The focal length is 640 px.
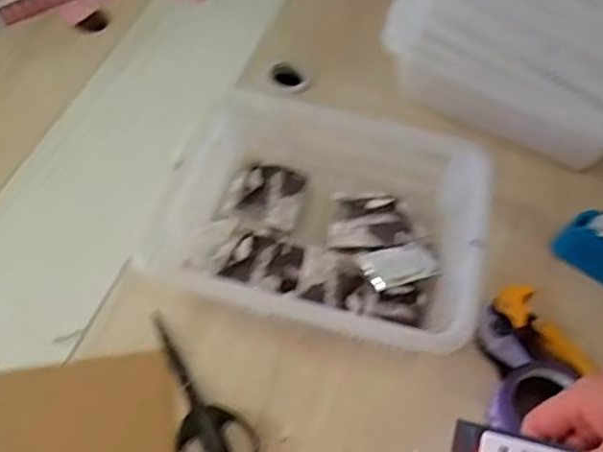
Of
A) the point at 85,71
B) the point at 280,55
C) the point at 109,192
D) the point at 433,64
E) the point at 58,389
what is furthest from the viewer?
the point at 280,55

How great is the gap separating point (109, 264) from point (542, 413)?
483 millimetres

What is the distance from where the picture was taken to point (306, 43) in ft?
3.355

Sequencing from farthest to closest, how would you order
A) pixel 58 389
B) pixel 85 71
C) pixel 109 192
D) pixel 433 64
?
pixel 85 71 > pixel 433 64 > pixel 109 192 > pixel 58 389

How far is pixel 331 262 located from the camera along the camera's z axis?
2.396 ft

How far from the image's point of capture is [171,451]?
63.4cm

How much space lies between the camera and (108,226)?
0.735m

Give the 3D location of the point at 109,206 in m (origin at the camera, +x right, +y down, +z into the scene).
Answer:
(-0.223, -0.022, 0.740)

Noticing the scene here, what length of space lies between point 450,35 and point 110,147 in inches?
17.20

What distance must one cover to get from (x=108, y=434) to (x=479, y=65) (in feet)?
1.985

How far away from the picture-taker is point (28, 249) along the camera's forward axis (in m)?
0.713

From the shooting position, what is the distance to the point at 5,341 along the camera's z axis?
27.21 inches

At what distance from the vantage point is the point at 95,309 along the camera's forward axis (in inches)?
28.32

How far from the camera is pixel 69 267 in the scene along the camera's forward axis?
719 millimetres

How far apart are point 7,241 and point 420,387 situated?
488 millimetres

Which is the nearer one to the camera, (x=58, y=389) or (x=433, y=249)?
(x=58, y=389)

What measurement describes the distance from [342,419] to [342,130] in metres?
0.338

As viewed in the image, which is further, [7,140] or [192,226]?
[7,140]

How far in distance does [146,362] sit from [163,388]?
1.33 inches

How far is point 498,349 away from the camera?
69.9 cm

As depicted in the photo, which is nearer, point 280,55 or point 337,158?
point 337,158

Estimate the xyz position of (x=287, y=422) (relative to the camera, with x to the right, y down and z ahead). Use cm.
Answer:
(-1.5, 20.4, 66.7)

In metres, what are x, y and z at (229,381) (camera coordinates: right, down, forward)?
(-0.076, 0.165, 0.678)
